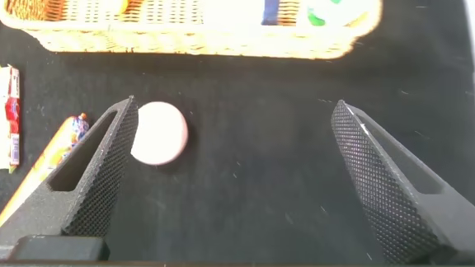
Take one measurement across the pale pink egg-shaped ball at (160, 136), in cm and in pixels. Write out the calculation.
Actual size ≈ 6.9 cm
Endpoints: (155, 164), (167, 103)
Size in the image = √((167 − 155)² + (164 − 103)²) = 62 px
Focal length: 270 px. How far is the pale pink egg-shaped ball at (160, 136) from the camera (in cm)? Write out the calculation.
Distance from the camera = focal length × actual size ÷ size in the image = 270 × 6.9 ÷ 62 = 30.0 cm
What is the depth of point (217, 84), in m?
0.330
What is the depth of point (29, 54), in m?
0.359
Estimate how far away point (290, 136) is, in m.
0.313
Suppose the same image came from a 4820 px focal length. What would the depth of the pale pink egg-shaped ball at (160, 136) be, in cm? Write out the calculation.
Distance from the camera = focal length × actual size ÷ size in the image = 4820 × 6.9 ÷ 62 = 536.4 cm
